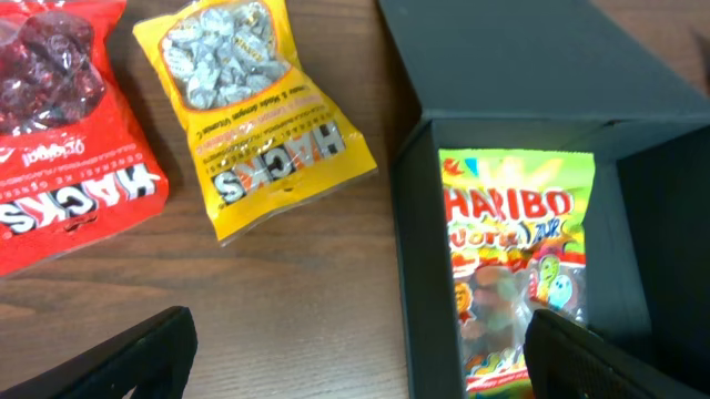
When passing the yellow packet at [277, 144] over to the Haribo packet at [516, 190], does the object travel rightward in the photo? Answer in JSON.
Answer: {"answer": "yes"}
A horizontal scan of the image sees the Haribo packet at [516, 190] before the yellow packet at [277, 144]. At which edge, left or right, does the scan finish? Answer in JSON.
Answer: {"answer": "left"}
